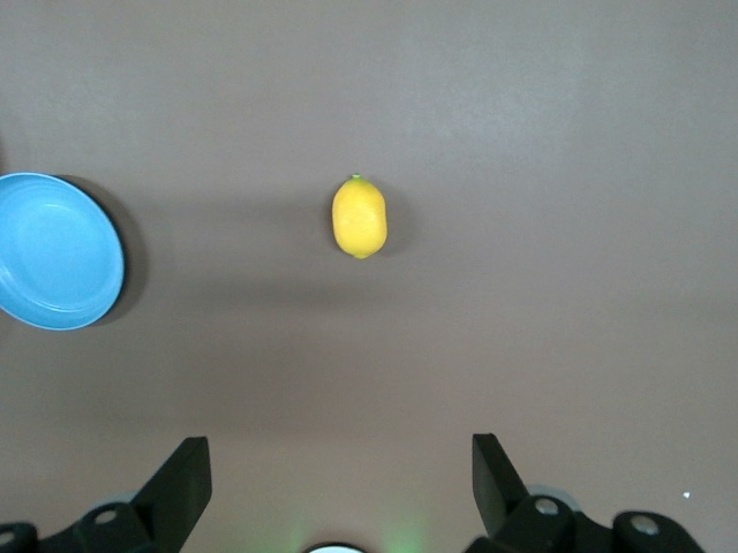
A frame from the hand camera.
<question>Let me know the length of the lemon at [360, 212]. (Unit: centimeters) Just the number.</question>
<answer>9.3</answer>
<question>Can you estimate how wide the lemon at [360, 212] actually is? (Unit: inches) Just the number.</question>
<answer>2.2</answer>
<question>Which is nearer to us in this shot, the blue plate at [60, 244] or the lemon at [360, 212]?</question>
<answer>lemon</answer>
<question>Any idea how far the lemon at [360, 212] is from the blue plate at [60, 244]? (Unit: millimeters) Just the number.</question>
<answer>383</answer>
